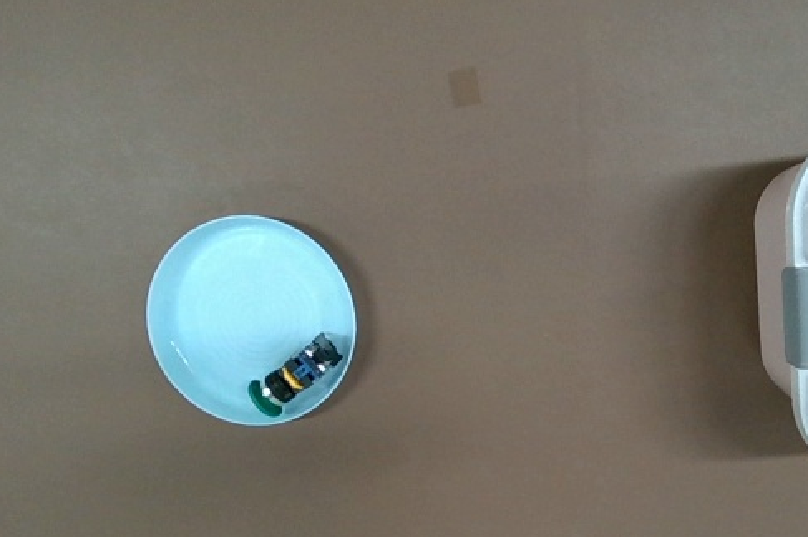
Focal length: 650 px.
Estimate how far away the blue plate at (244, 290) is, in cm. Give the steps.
Physical size ≈ 18.6 cm
Edges: (175, 244), (327, 396)
Apparent size = sqrt((327 - 175)^2 + (396 - 244)^2) = 215 px
Distance = focal length * physical size / apparent size = 650 * 18.6 / 215 = 56.2 cm
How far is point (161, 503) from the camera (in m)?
0.61
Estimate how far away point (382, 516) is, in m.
0.60
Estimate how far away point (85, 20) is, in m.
0.54
